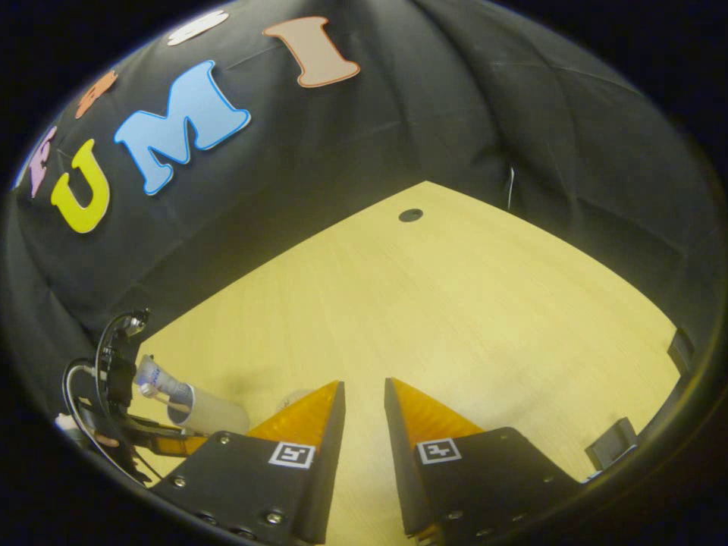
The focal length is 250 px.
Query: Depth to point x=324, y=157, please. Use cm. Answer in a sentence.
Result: Seen from the camera, point x=324, y=157 lies at a depth of 53.5 cm.
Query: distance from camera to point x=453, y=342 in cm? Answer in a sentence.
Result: As far as I can tell, point x=453, y=342 is 26.9 cm from the camera.
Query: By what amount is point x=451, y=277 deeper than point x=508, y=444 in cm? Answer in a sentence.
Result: With point x=508, y=444 set to zero depth, point x=451, y=277 sits at 29.5 cm.
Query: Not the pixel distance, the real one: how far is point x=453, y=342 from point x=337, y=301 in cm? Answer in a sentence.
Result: Going straight from point x=453, y=342 to point x=337, y=301 covers 20.4 cm.
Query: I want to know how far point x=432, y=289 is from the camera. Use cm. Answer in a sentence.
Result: Point x=432, y=289 lies at roughly 34.9 cm from the camera.
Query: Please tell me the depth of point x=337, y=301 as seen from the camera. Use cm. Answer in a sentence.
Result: Point x=337, y=301 sits 40.4 cm from the camera.
